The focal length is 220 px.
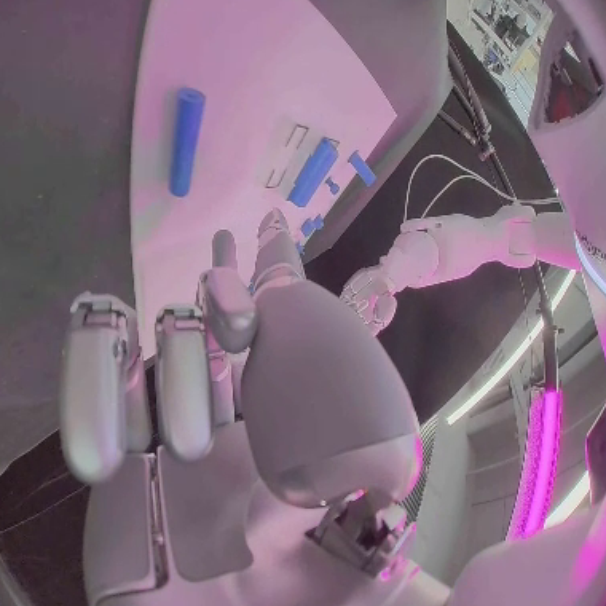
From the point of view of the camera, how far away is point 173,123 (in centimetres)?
8.3

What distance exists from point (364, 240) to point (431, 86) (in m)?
0.50

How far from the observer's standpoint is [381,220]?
74.1 cm

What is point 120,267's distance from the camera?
124mm

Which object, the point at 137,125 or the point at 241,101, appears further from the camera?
the point at 241,101

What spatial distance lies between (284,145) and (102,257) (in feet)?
0.52

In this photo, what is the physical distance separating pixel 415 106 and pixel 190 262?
18.46 inches

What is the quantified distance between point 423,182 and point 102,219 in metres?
0.82

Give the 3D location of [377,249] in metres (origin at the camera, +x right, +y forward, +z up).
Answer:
(0.282, 0.779, 0.157)

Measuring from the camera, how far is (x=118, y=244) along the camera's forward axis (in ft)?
0.36

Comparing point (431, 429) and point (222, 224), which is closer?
point (222, 224)

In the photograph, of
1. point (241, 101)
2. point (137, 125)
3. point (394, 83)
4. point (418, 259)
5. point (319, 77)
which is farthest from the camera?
point (418, 259)

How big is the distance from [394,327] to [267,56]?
1046mm

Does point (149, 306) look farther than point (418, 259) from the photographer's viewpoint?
No

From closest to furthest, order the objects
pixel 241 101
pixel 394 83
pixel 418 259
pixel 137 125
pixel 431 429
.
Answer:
1. pixel 137 125
2. pixel 241 101
3. pixel 394 83
4. pixel 418 259
5. pixel 431 429

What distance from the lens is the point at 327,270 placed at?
3.007 ft

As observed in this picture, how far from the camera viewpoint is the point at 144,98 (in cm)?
6.1

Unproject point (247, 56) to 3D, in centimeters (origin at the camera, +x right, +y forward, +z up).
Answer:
(-2.6, 8.4, 10.9)

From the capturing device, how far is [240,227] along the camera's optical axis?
21.9 centimetres

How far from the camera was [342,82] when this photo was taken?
153 millimetres

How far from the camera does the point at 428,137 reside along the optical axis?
583 mm

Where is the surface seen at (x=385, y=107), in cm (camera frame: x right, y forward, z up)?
(12.6, 24.7, 21.8)

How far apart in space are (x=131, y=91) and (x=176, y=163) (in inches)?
1.54
